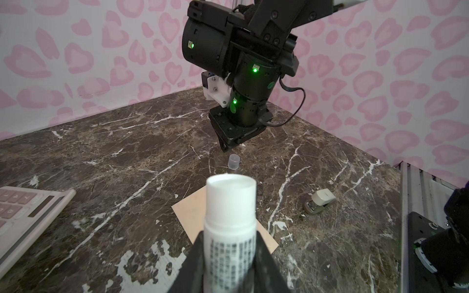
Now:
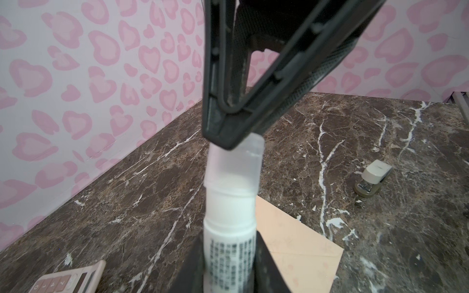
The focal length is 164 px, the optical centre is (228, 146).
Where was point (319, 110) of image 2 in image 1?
[300, 135]
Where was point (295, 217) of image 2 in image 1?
hidden
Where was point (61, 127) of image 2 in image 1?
[62, 55]
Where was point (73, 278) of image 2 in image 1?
[38, 197]
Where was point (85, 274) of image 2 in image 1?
[52, 197]
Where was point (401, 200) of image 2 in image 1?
[333, 224]
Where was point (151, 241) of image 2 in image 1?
[121, 190]
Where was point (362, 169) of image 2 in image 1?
[314, 192]
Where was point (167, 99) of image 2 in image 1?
[172, 72]
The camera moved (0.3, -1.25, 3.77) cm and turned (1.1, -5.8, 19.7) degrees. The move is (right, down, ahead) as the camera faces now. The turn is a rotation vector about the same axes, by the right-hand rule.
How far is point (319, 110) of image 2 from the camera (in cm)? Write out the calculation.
Match in image 1: (300, 135)
Lens distortion: small
Corrected for the turn = (300, 135) rotated by (-1.1, 5.8, -19.7) degrees = (312, 110)
Disparity in x = 312 - 319 = -7 px, too small to triangulate
Estimated depth: about 46.4 cm
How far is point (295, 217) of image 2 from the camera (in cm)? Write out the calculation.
Match in image 1: hidden, so can't triangulate
Estimated depth: about 26.6 cm
